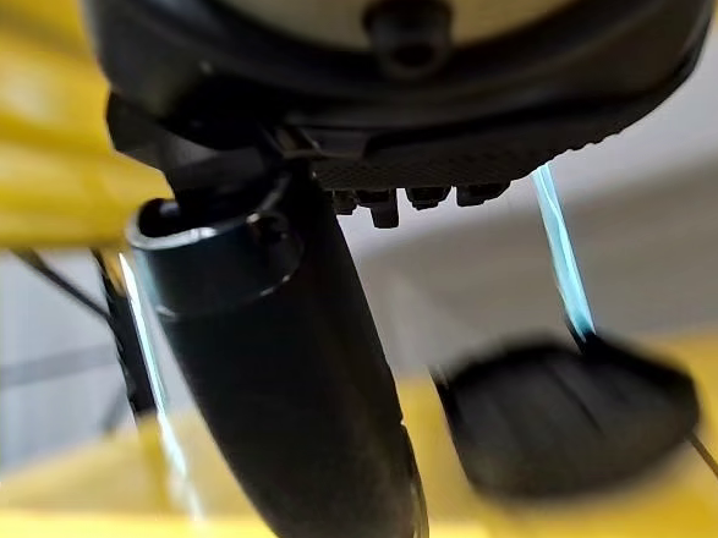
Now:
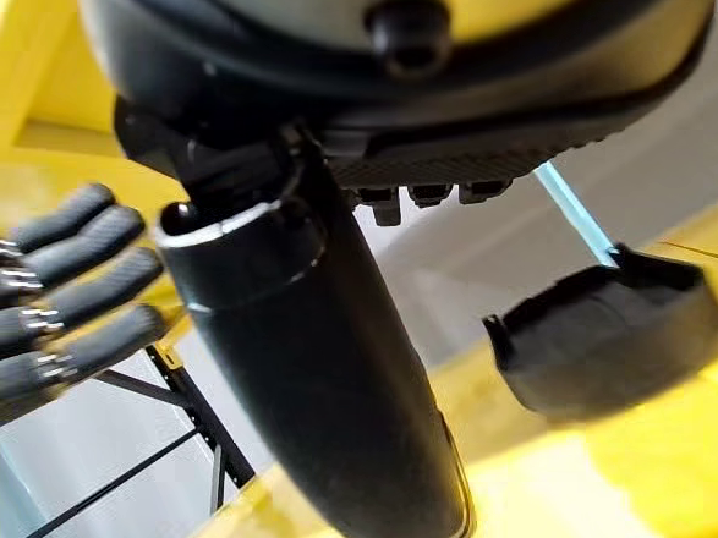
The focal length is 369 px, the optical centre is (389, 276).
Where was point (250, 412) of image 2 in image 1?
on the gripper
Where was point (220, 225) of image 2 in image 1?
moved
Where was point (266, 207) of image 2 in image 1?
moved
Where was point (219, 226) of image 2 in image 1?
moved
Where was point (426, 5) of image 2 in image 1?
on the gripper
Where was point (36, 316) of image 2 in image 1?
out of view
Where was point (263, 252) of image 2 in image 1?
on the gripper
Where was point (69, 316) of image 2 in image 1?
out of view
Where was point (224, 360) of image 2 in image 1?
on the gripper
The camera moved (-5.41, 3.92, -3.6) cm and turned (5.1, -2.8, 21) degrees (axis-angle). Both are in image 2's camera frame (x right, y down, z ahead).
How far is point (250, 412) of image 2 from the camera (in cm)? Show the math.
Match in image 1: it moves with the camera, so can't triangulate
Estimated depth ≈ 6.6 cm
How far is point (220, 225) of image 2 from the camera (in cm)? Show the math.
Match in image 1: it moved, so can't triangulate
Estimated depth ≈ 5.4 cm
